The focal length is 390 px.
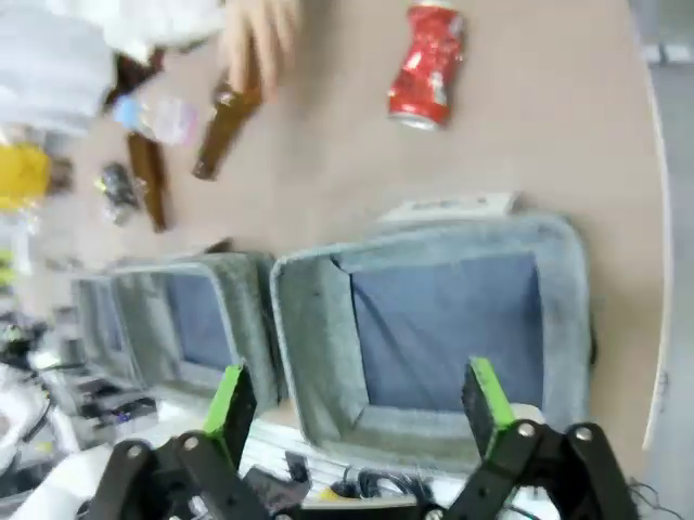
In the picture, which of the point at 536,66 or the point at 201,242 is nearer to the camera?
the point at 536,66

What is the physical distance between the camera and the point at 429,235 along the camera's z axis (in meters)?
0.296

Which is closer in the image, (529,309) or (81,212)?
(529,309)

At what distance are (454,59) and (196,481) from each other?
37.6 cm

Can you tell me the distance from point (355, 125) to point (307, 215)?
121 mm

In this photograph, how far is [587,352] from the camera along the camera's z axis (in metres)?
0.241

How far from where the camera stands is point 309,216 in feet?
1.520

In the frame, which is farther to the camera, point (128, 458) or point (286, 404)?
point (286, 404)

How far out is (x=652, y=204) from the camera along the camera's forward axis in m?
0.265

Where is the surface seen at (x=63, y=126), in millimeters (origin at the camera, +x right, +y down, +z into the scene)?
(-797, -397, 846)

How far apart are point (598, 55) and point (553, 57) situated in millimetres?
45

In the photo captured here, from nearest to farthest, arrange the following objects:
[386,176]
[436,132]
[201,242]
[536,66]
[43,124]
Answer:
[536,66], [436,132], [386,176], [201,242], [43,124]

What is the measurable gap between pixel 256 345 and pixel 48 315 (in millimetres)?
2321

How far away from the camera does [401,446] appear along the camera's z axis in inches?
14.98

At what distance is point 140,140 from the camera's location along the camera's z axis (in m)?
0.600

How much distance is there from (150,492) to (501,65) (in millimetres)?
400

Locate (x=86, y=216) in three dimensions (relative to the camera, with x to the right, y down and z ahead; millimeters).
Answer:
(-690, -136, 871)

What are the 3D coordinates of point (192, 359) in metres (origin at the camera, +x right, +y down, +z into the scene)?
(-0.271, 0.160, 0.637)

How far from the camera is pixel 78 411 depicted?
1812mm

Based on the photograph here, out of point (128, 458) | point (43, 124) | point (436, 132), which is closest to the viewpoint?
point (128, 458)

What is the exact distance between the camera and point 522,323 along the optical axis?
338mm

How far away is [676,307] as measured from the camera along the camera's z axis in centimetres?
81.9

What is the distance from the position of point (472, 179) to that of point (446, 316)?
0.137 metres
